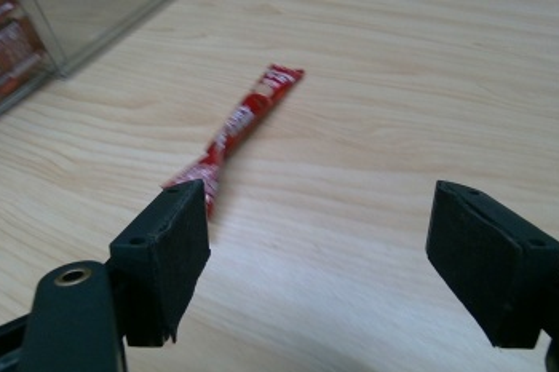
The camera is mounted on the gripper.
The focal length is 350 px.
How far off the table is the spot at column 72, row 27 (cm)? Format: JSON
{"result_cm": 2.8}
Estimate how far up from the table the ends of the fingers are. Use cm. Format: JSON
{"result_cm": 5.3}
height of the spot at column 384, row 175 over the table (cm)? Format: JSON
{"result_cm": 0.0}
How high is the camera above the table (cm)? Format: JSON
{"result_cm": 14.4}
